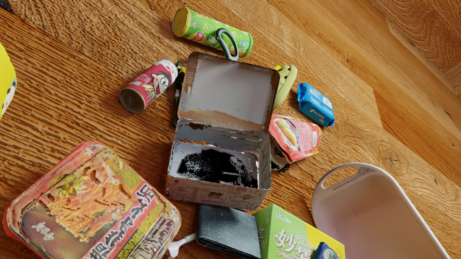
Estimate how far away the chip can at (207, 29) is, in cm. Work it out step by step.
Opposite edges: (173, 18), (251, 50)
Physical span across the line of sight ≈ 21.8 cm
Span in pixels = sqrt((251 - 173)^2 + (50 - 18)^2) = 84 px
Focal length ≈ 330 px
Distance = focal length * physical span / span in pixels = 330 * 21.8 / 84 = 85.6 cm
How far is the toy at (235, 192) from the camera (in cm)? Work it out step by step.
Opposite edges: (207, 193), (267, 193)
Physical span across the line of sight ≈ 12.2 cm
Span in pixels = 267 - 207 = 60 px
Distance = focal length * physical span / span in pixels = 330 * 12.2 / 60 = 67.1 cm
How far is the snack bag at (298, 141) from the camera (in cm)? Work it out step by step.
Opposite edges: (269, 132), (321, 132)
Physical span across the line of sight ≈ 12.7 cm
Span in pixels = 321 - 269 = 52 px
Distance = focal length * physical span / span in pixels = 330 * 12.7 / 52 = 80.6 cm
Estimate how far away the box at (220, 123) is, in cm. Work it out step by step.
Opposite edges: (238, 61), (214, 205)
Physical span across the line of sight ≈ 26.6 cm
Span in pixels = sqrt((238 - 214)^2 + (205 - 61)^2) = 146 px
Distance = focal length * physical span / span in pixels = 330 * 26.6 / 146 = 60.1 cm
